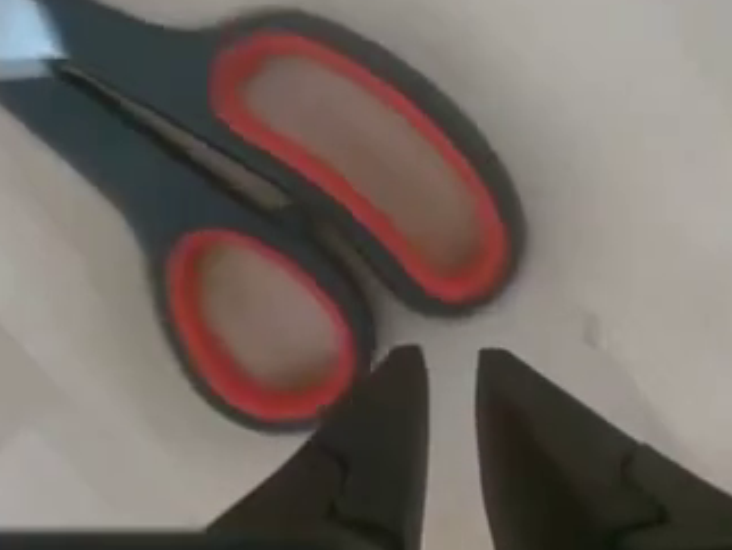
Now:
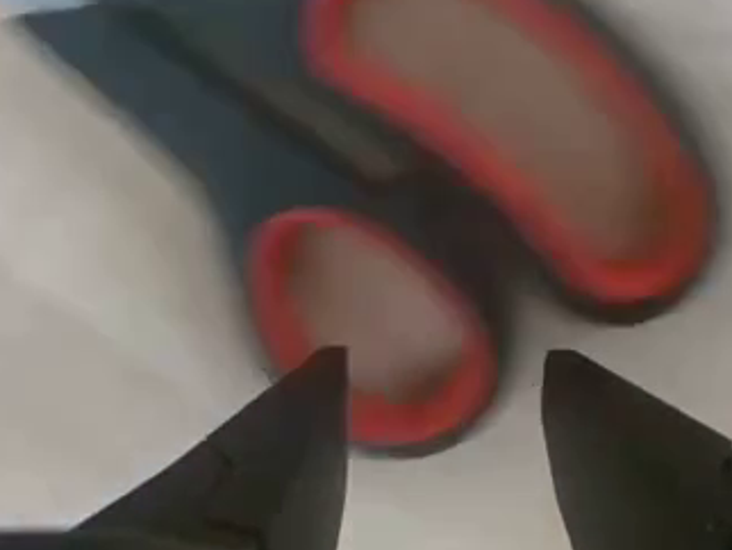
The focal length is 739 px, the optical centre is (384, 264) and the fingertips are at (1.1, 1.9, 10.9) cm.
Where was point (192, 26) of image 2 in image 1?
[124, 92]
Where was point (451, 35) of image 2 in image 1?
[317, 108]
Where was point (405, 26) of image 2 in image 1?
[288, 95]
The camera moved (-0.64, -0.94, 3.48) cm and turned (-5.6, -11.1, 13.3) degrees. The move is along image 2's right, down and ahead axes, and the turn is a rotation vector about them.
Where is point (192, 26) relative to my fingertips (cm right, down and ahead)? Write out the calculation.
Match in image 1: (124, 92)
Lens distortion: too large to triangulate
Estimated depth: about 10.8 cm
Right of the camera = (x - centre x) * depth / focal length = (192 - 384) * 10.8 / 739 = -2.8 cm
Down from the camera = (y - centre y) * depth / focal length = (26 - 264) * 10.8 / 739 = -3.5 cm
From the fingertips = (right, down, depth) - fingertips = (-2.8, -3.5, 10.8) - (1.1, 1.9, 10.9) = (-3.9, -5.4, -0.1) cm
Between the fingers? no
